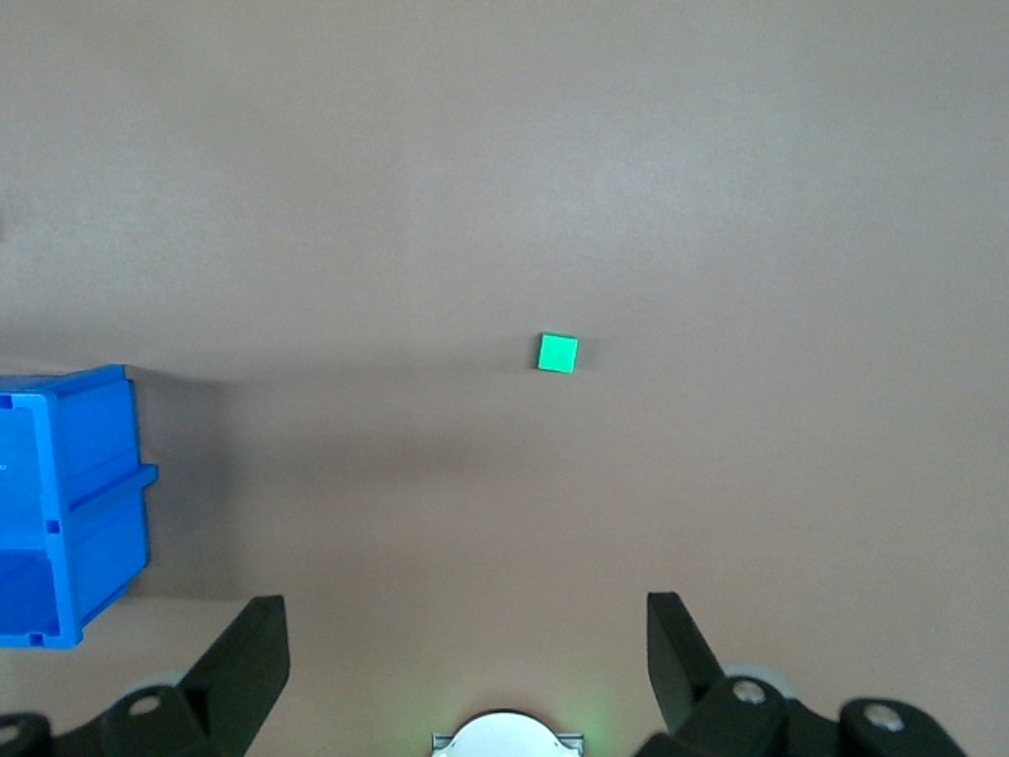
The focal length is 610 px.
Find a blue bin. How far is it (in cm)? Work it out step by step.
Location: (74, 477)
Opposite edges: (78, 372), (78, 642)
Size in pixels = 642 - 372 = 270 px
Actual size ~ 25.8 cm
Depth = focal length * actual size / size in pixels = 610 * 25.8 / 270 = 58.3 cm
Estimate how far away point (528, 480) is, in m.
0.690
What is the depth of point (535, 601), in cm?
71.8
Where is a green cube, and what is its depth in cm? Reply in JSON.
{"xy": [558, 350], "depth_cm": 62.6}
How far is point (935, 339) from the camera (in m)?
0.645
